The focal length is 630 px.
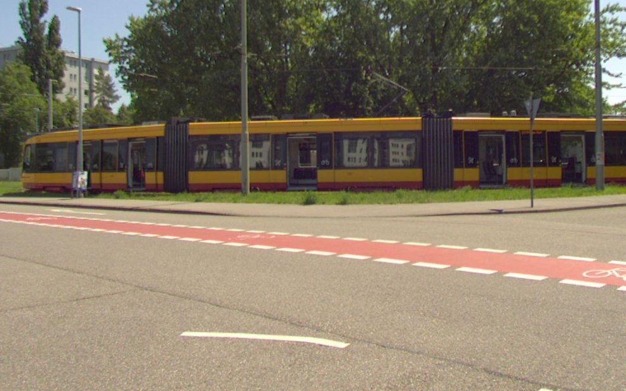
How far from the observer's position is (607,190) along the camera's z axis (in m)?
24.9

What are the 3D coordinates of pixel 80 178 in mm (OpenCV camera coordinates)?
(-10631, -786, 29620)

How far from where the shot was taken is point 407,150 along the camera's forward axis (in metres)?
29.0

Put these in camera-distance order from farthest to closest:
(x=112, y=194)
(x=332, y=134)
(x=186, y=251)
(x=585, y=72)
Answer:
(x=585, y=72) > (x=112, y=194) > (x=332, y=134) > (x=186, y=251)

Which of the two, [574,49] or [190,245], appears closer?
[190,245]

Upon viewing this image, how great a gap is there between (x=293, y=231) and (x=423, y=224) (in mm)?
3363

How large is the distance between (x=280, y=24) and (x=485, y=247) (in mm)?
34939

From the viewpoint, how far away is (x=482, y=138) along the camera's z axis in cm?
2908

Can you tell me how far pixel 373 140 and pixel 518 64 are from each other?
55.3ft

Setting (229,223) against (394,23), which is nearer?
(229,223)

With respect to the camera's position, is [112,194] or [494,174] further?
[112,194]

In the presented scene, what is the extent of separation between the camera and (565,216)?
1675cm

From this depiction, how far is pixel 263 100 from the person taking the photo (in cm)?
4872

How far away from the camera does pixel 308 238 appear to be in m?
12.5

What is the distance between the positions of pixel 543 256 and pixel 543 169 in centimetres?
1933

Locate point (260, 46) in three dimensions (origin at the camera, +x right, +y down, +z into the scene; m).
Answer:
(-3.35, -9.29, 40.34)

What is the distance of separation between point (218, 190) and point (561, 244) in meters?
19.1

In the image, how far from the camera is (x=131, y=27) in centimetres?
4592

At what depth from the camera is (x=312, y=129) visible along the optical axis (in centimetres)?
2719

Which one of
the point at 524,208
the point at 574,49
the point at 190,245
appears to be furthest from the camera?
the point at 574,49

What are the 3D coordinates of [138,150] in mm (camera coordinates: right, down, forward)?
(-9121, -2339, 33610)

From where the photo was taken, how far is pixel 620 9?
127ft

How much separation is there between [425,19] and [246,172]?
19.7 meters
